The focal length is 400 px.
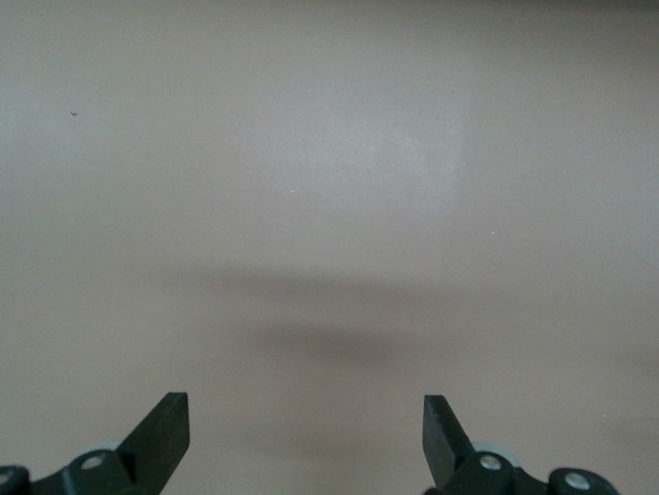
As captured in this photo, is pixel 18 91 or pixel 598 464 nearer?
pixel 18 91

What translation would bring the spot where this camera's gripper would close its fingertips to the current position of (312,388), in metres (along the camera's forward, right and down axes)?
(0.402, -0.018, 0.131)

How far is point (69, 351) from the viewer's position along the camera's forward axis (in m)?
0.572

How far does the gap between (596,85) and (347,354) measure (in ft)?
1.554

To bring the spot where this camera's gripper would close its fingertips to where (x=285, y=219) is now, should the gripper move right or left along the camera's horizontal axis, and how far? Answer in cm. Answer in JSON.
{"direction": "left", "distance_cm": 5.2}

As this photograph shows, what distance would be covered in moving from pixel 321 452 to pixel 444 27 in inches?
23.56

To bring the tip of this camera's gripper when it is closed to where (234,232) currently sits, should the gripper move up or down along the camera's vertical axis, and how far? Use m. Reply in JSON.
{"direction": "up", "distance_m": 0.088}

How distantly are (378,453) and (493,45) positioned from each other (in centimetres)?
57.1

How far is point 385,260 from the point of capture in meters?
0.538

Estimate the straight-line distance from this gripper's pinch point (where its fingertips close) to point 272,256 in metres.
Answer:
0.389

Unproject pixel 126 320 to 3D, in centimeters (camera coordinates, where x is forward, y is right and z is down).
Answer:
(56.3, -29.3, 9.7)

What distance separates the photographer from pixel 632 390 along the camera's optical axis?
55.0 cm

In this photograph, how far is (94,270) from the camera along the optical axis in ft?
1.818

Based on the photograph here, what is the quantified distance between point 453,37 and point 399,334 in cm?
39.0

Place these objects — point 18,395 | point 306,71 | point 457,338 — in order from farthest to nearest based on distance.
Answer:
point 18,395
point 457,338
point 306,71

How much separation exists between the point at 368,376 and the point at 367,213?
0.228 metres

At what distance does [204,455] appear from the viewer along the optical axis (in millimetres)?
587

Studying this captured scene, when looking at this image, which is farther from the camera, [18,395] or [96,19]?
[18,395]

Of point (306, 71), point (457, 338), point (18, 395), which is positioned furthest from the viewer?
point (18, 395)

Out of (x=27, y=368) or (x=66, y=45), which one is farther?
(x=27, y=368)

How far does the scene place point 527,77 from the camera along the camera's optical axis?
49.9 centimetres

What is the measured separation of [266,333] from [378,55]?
0.396 m

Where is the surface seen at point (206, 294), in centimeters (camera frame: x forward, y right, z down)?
(55.3, -17.5, 5.9)

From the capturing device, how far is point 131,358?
570mm

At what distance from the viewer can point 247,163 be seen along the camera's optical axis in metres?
0.526

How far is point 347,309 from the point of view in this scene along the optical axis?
549 mm

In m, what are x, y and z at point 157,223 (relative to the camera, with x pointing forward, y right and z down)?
(0.542, -0.239, -0.039)
